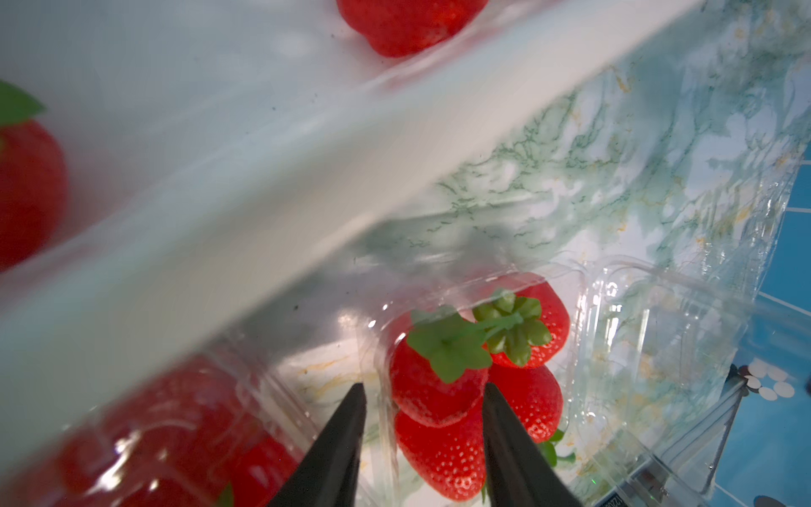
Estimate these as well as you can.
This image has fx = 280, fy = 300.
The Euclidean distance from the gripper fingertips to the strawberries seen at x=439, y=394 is 0.01 m.
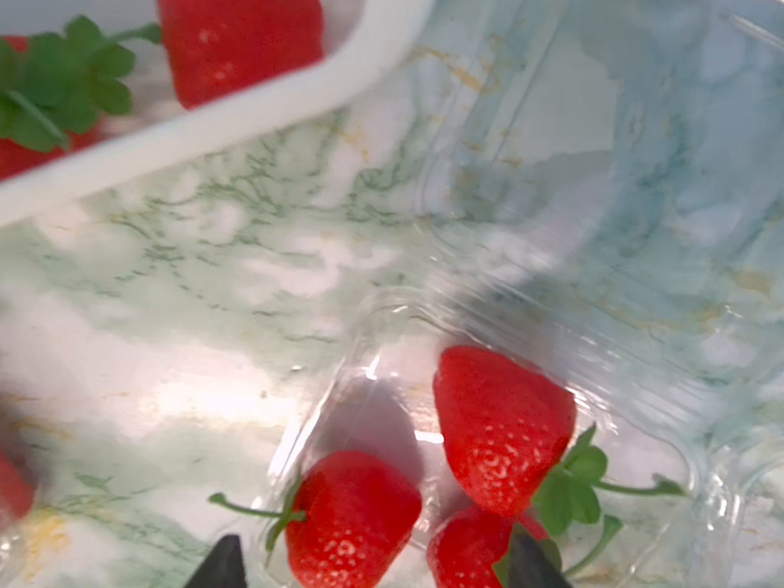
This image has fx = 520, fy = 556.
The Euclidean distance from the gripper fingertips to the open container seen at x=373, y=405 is 0.07 m.
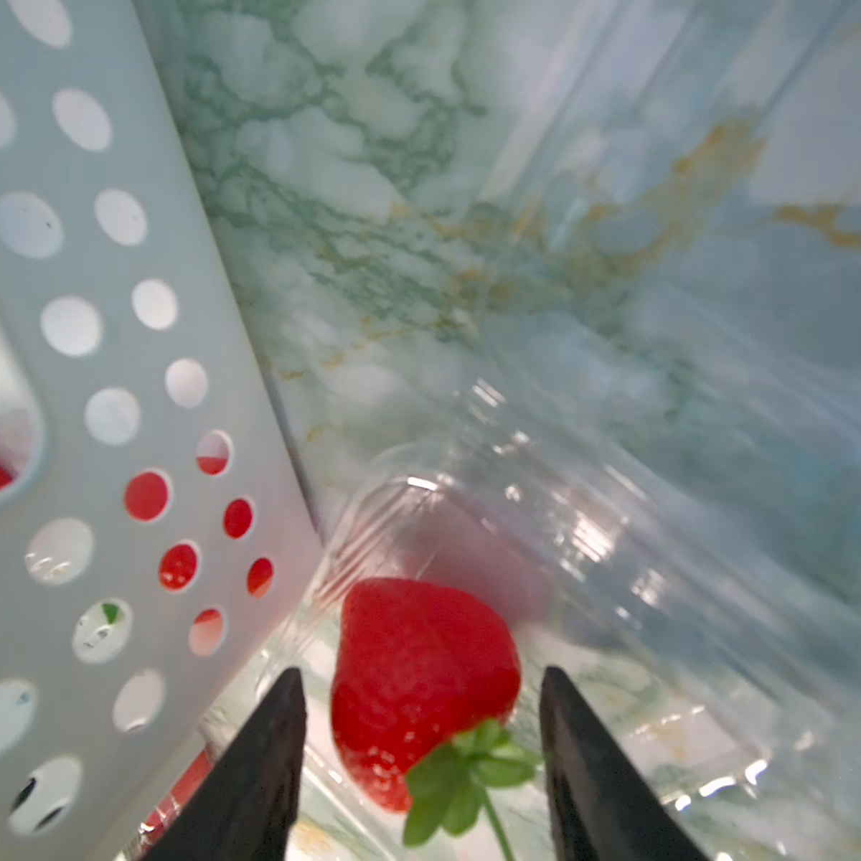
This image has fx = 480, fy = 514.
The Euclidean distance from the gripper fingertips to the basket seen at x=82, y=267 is 0.09 m.
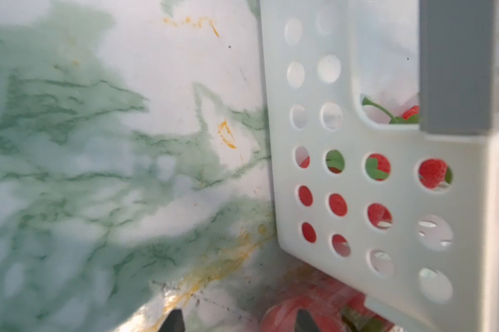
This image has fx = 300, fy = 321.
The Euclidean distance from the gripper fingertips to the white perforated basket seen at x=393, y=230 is 0.06 m.
